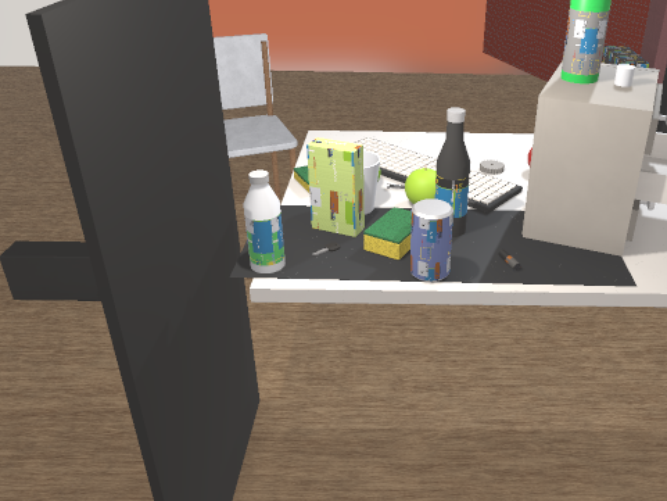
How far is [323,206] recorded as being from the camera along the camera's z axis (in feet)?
3.865

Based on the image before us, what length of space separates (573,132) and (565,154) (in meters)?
0.041

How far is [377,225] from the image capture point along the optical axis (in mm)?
1135

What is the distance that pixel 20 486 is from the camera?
194.9cm

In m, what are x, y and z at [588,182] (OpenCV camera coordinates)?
(0.432, -0.115, 1.049)

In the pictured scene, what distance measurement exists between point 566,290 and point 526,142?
0.654 metres

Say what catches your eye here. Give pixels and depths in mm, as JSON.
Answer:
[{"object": "sponge", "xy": [390, 233], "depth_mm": 1108}, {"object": "box", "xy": [336, 186], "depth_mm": 1145}, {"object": "bottle", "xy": [587, 25], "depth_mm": 1032}]

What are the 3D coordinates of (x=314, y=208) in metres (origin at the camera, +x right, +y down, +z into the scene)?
(-0.033, -0.077, 1.191)

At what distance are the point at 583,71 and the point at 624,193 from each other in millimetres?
226

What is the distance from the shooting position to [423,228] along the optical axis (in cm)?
99.3

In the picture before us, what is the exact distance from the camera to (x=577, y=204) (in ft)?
3.533

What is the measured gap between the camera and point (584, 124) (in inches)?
39.63

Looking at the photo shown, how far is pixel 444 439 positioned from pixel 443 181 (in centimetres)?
112.7

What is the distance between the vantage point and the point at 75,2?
36.95 inches

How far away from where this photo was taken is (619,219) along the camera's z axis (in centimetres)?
105.5
